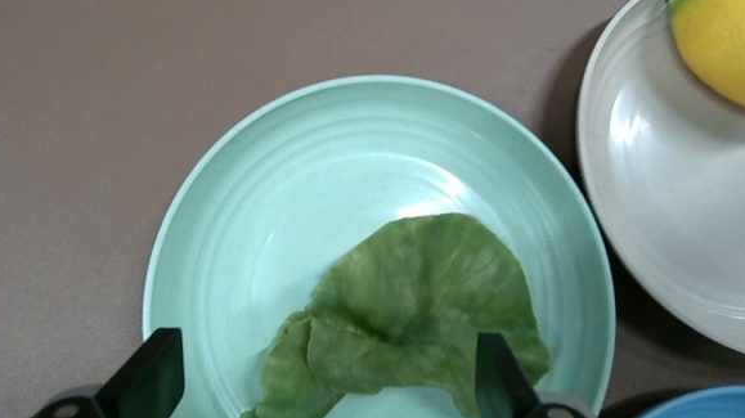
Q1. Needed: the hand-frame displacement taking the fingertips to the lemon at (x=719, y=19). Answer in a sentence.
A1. Travel 179mm right, 125mm up and 80mm forward.

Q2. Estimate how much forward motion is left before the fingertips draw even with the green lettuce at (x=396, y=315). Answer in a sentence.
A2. The green lettuce at (x=396, y=315) is 54mm ahead.

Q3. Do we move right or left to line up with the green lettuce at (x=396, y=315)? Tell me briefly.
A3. Easy: right.

